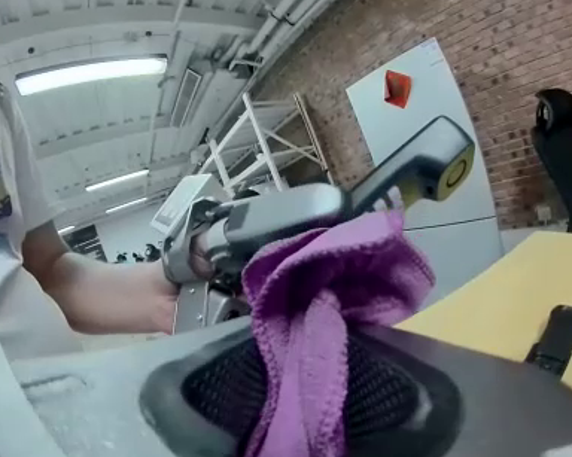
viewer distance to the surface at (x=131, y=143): 3219 millimetres
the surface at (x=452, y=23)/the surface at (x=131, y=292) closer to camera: the surface at (x=131, y=292)
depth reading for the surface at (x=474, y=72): 906 millimetres
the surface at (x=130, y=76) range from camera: 1818 millimetres
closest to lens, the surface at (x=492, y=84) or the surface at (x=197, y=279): the surface at (x=197, y=279)
